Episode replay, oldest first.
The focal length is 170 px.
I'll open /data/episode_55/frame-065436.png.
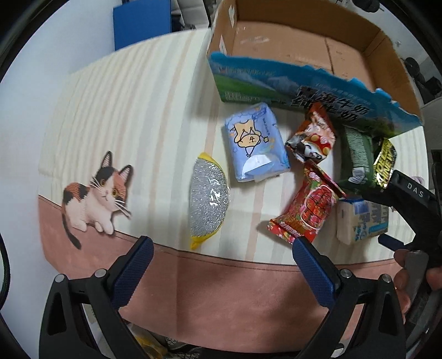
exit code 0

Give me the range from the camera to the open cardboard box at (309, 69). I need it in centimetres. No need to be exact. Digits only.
12
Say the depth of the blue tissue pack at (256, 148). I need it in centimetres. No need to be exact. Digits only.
21
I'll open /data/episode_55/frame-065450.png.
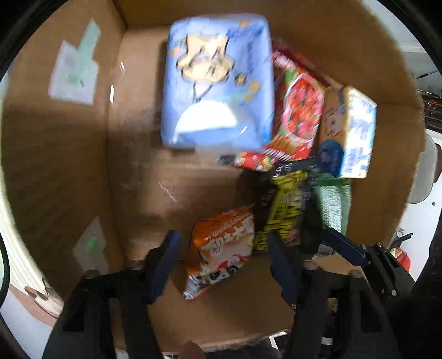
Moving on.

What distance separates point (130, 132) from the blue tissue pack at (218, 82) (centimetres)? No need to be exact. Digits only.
8
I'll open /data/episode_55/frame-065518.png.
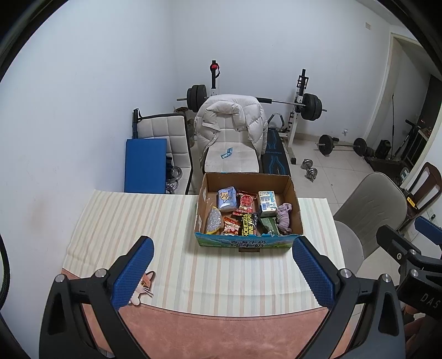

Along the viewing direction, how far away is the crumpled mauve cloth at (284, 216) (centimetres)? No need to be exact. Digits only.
53
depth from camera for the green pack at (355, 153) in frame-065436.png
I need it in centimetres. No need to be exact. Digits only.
19
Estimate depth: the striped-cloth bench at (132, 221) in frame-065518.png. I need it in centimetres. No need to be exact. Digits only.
59
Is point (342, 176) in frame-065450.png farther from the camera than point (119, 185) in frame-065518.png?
no
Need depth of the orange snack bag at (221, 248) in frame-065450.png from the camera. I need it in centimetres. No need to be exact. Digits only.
12
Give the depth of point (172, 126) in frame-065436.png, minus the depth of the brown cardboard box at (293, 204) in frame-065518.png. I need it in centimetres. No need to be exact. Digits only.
-28
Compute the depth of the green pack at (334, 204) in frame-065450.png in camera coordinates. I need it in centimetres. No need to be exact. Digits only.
13
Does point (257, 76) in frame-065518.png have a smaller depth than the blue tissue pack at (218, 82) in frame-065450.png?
no
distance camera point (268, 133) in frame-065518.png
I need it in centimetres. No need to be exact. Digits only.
182
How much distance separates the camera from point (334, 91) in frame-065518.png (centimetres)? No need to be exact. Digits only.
147
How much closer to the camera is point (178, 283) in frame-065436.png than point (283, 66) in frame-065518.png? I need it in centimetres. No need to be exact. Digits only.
115
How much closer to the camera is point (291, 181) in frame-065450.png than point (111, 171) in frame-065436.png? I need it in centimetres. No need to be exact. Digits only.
15
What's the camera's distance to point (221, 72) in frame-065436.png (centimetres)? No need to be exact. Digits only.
16
